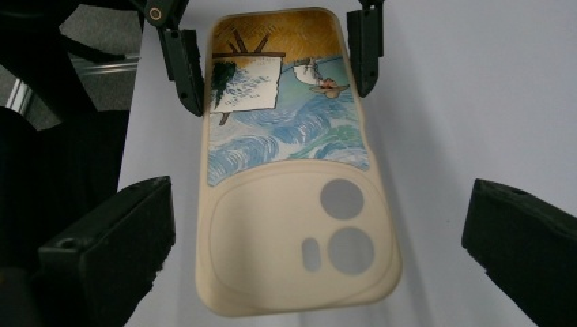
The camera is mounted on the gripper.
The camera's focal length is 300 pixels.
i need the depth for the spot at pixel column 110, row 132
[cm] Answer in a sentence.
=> The distance between the lens and the spot at pixel column 110, row 132 is 35.3 centimeters.
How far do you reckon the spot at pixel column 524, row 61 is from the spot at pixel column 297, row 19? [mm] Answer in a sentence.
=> Measured point to point, the spot at pixel column 524, row 61 and the spot at pixel column 297, row 19 are 244 millimeters apart.
